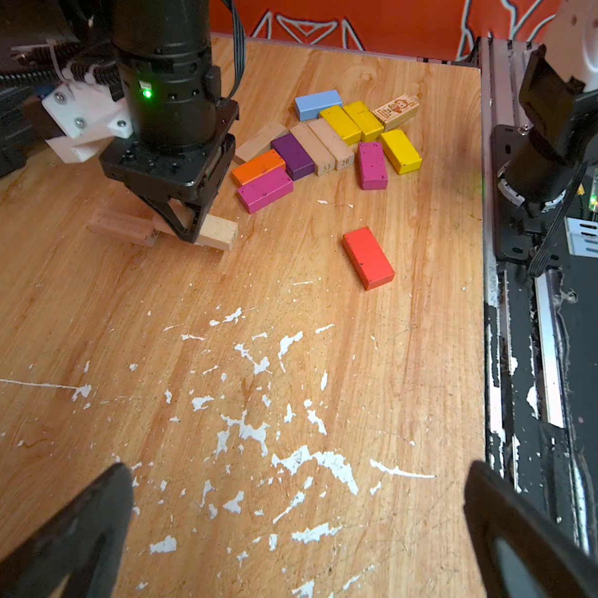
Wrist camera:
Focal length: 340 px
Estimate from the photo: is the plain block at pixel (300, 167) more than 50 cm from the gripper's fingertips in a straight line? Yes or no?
No.

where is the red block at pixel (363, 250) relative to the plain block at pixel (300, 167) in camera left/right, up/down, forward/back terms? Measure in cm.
Right by 6.5 cm, then down by 9.9 cm, then back by 5.4 cm.

